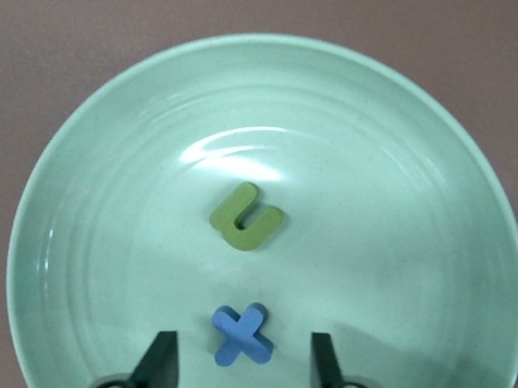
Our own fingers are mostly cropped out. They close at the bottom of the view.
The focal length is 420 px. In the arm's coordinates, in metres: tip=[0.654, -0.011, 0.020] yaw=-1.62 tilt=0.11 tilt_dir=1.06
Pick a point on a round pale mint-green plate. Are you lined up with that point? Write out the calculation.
Round pale mint-green plate: at (394, 257)
Where the gripper would land: (247, 357)
Gap right in the image ~ 0.062 m
Gap up in the image ~ 0.041 m
Image right, in the arm's axes = (cos(yaw), sin(yaw)) = (cos(-1.62), sin(-1.62)) = (-0.049, -0.999)
Image up, in the arm's axes = (-sin(yaw), cos(yaw)) = (0.999, -0.049)
Move = gap right * image right + gap up * image up = 0.062 * (-0.049, -0.999) + 0.041 * (0.999, -0.049) = (0.038, -0.064) m
New position = tip + move = (0.654, -0.011) + (0.038, -0.064) = (0.692, -0.075) m
Distance to move = sqrt(0.038**2 + (-0.064)**2) = 0.074 m
Lined up (within 0.02 m)? 0.074 >= 0.02, so no
